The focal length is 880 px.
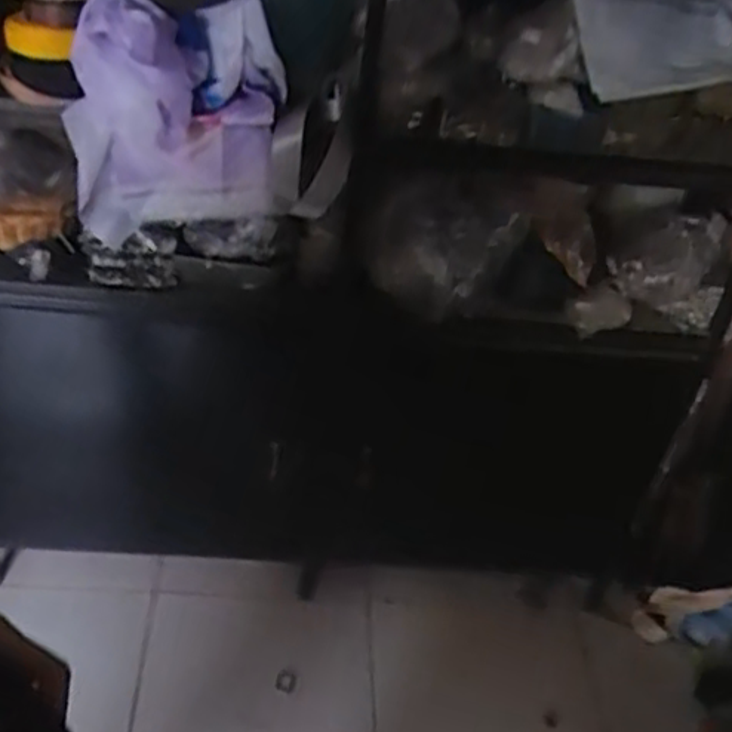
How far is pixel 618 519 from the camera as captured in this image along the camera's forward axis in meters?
1.55

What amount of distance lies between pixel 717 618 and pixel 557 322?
79.4 centimetres

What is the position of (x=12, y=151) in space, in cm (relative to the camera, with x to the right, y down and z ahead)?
(-45.8, -27.8, 112.3)

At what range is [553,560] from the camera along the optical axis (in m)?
1.62

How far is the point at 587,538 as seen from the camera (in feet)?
5.20

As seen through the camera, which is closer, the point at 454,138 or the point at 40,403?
the point at 454,138

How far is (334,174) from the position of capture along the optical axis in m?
1.12

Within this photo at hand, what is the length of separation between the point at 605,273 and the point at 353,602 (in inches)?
29.08

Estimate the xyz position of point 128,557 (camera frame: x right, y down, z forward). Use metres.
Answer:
(-0.417, 0.336, 1.532)

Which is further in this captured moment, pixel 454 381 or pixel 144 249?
pixel 454 381

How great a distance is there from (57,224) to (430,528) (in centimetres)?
81.0

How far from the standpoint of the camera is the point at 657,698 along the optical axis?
1.47 m

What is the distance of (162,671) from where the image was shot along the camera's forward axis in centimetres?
146.8

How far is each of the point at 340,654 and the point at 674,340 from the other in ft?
2.55

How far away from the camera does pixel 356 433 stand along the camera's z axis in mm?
1460

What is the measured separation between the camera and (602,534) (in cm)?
158.0

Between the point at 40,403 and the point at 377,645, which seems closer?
the point at 40,403

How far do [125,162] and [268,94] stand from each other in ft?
0.63

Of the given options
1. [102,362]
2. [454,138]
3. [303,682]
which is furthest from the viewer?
[303,682]

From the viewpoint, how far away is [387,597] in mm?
1593

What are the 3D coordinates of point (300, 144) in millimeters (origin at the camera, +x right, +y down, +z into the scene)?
(-79, -265, 1041)

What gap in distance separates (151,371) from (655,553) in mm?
943

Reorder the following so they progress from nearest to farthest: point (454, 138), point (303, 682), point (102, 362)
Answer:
1. point (454, 138)
2. point (102, 362)
3. point (303, 682)
